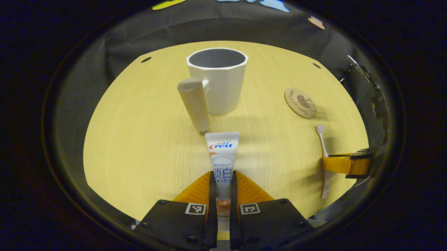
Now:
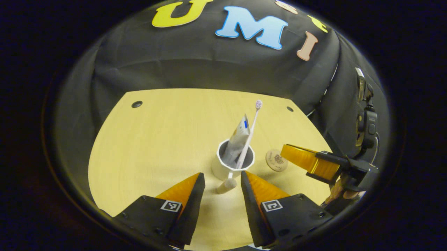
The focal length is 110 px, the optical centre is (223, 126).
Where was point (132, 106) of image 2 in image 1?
[142, 61]
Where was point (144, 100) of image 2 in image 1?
[154, 56]
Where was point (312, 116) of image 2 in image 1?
[343, 82]
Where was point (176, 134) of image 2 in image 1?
[174, 71]
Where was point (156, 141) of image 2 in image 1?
[153, 80]
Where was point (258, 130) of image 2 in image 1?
[275, 69]
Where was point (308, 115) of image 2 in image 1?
[339, 80]
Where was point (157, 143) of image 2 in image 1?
[153, 81]
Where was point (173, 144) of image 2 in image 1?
[168, 79]
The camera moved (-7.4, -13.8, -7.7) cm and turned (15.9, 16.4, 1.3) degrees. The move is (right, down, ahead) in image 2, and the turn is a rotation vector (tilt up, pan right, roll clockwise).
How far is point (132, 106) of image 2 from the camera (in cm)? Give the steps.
In image 1: (142, 61)
Lens distortion: too large to triangulate
Depth by eye ≈ 37.9 cm
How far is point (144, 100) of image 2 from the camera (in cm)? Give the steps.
In image 1: (154, 56)
Lens distortion: too large to triangulate
Depth by eye ≈ 42.2 cm
